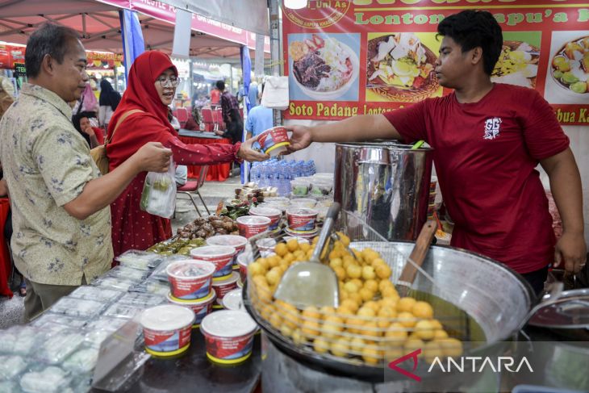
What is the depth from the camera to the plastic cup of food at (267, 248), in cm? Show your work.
Edges: (255, 243), (276, 243)
True span across the line of sight ≈ 6.6 cm
Apparent span = 276 - 255 = 21 px
Focal length ≈ 410 px
Distance = focal length * true span / apparent span = 410 * 6.6 / 21 = 128.9 cm
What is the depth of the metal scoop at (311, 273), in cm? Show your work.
Edges: (334, 202), (333, 307)
True span across the line of sight ≈ 23.5 cm
Apparent span = sqrt((334 - 333)^2 + (307 - 202)^2) = 105 px
Distance = focal length * true span / apparent span = 410 * 23.5 / 105 = 91.8 cm
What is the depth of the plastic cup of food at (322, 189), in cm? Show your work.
Edges: (311, 188), (332, 188)
True span across the line of sight ≈ 15.8 cm
Apparent span = 332 - 311 = 21 px
Distance = focal length * true span / apparent span = 410 * 15.8 / 21 = 308.5 cm
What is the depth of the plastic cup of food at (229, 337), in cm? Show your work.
Edges: (200, 328), (258, 328)
True span across the line of sight ≈ 17.1 cm
Apparent span = 258 - 200 = 58 px
Distance = focal length * true span / apparent span = 410 * 17.1 / 58 = 120.9 cm
